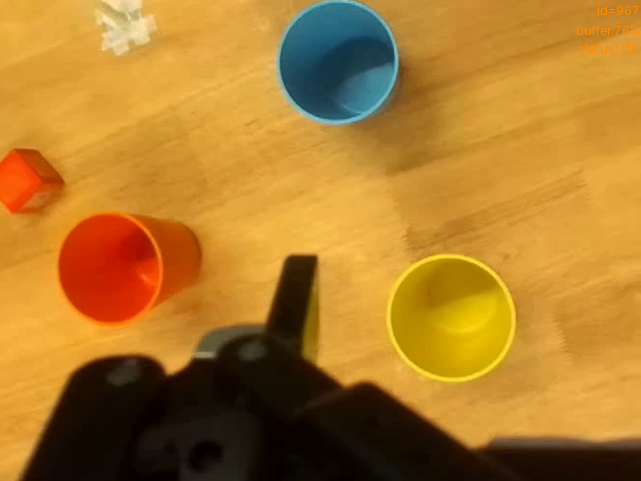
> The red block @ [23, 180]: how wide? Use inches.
1.8
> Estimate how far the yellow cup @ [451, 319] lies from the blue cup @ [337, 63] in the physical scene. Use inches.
8.0
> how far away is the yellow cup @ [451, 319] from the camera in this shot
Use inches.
20.3
